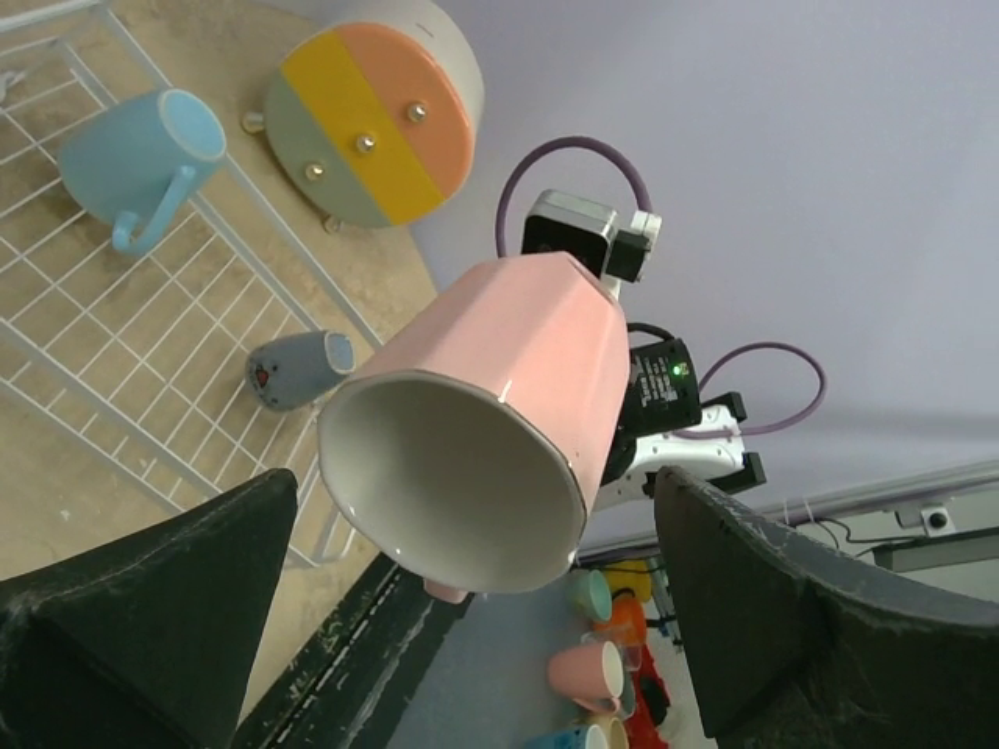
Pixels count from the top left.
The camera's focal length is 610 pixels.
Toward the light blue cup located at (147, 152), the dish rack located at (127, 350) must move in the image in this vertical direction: up.
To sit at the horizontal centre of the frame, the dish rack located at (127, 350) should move right.
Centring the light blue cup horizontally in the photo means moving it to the right.
